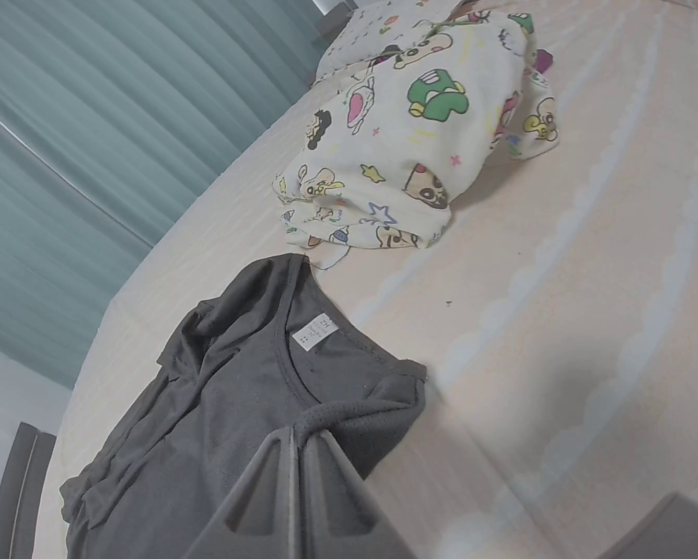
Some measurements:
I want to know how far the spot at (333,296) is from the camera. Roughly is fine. Roughly 24 centimeters from the viewpoint.
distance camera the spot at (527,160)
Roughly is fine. Looks like 21 centimeters.
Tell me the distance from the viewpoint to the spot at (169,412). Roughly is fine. It's roughly 24 centimeters from the lens.
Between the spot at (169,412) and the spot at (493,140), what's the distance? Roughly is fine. They're about 40 centimeters apart.
